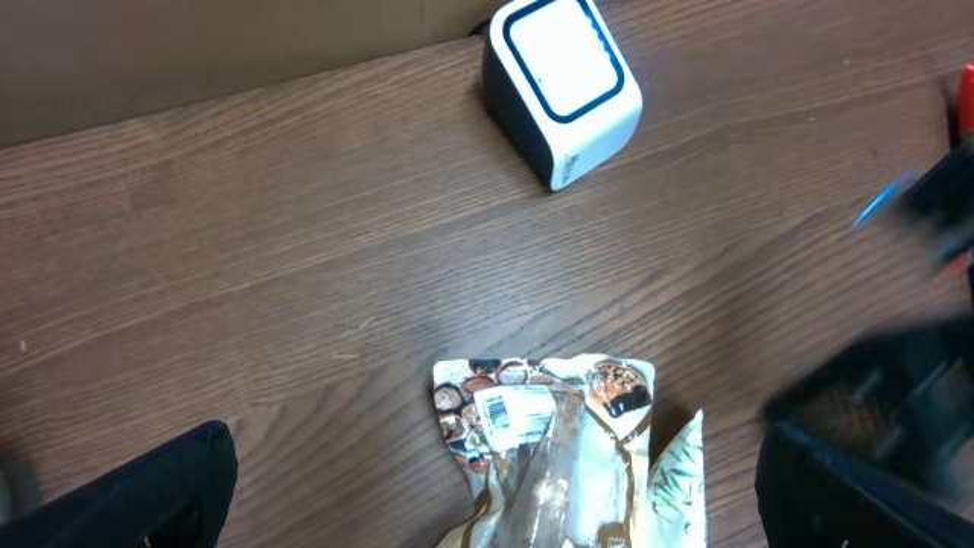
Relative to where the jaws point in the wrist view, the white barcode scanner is 0.03 m up.
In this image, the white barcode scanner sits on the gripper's right.
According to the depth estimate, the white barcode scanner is 0.35 m from the camera.
